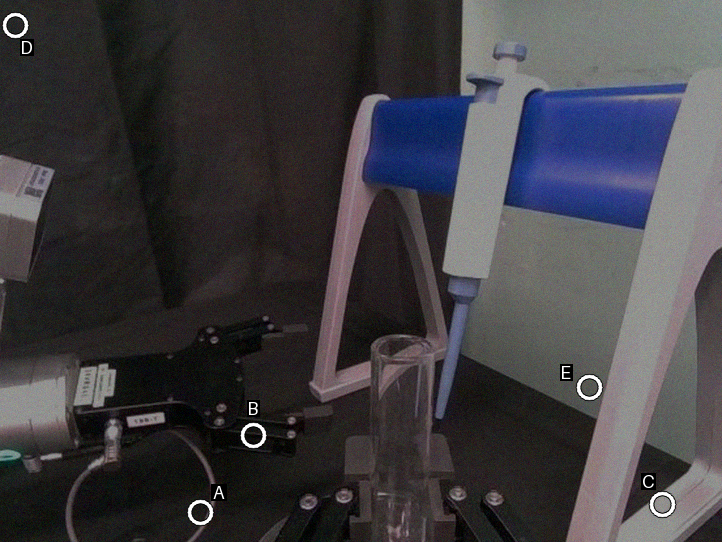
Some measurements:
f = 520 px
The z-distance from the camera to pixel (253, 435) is 304 millimeters.
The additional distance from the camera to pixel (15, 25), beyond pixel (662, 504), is 221 millimeters.
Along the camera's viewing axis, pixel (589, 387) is 806 millimeters out.
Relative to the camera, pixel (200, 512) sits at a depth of 363 millimeters.
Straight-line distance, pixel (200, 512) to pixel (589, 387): 651 millimeters.
